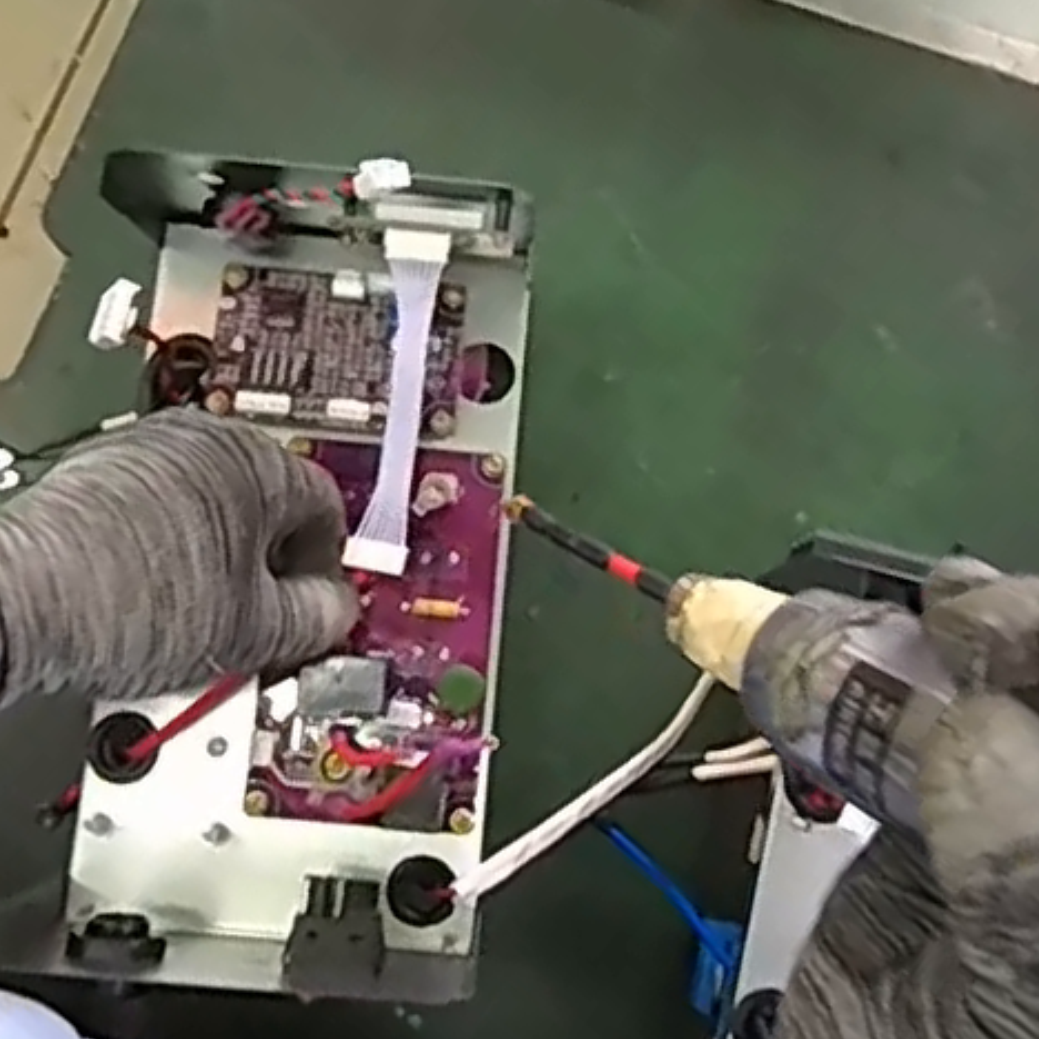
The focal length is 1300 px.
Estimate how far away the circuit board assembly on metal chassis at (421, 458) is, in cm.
47.1
